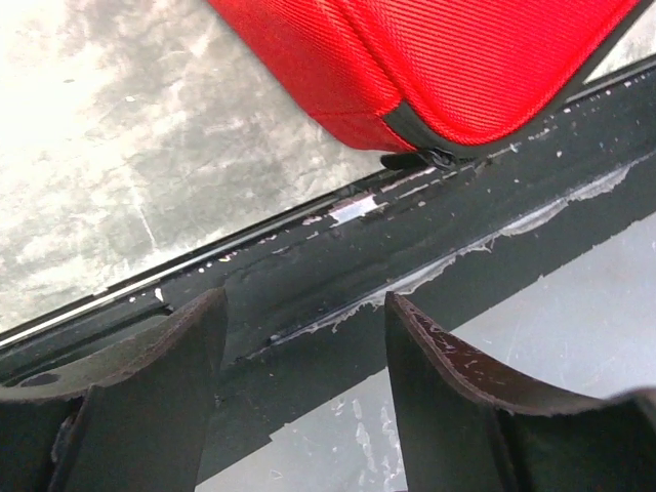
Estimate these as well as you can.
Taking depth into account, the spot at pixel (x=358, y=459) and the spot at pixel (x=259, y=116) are twenty-four centimetres apart.
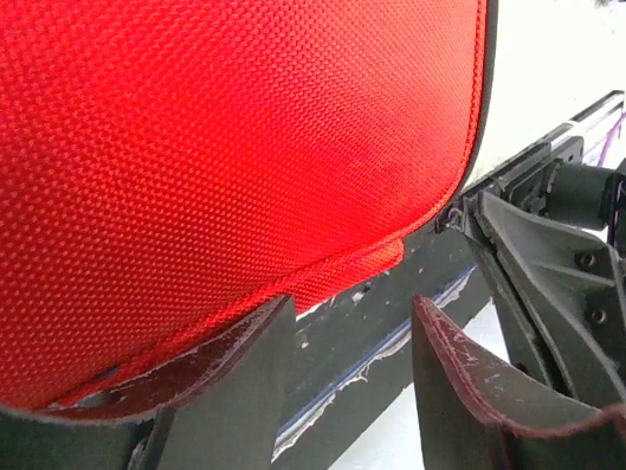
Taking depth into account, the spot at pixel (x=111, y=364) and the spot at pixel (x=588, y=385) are nineteen centimetres apart.
